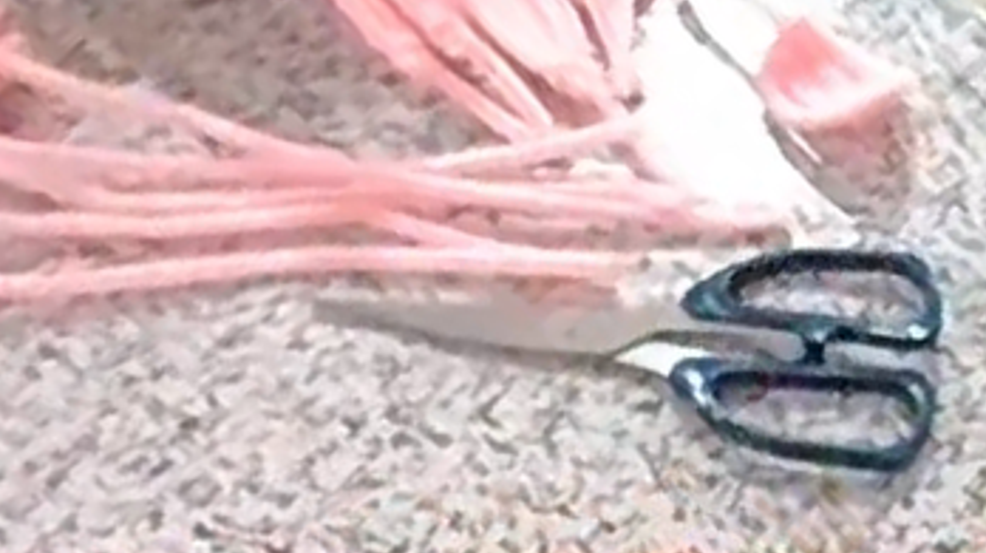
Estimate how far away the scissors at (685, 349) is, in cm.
49.9
